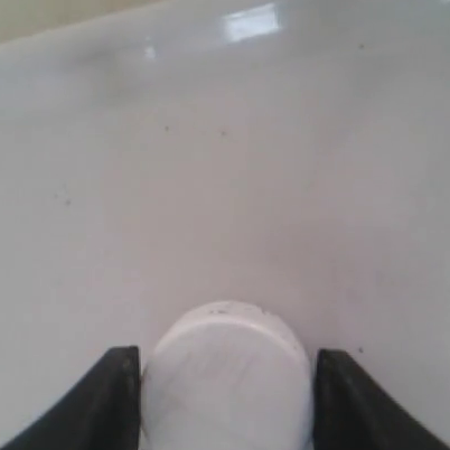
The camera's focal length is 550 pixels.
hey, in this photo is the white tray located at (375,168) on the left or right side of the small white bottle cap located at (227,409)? right
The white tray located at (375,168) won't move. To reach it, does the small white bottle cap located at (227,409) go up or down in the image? up
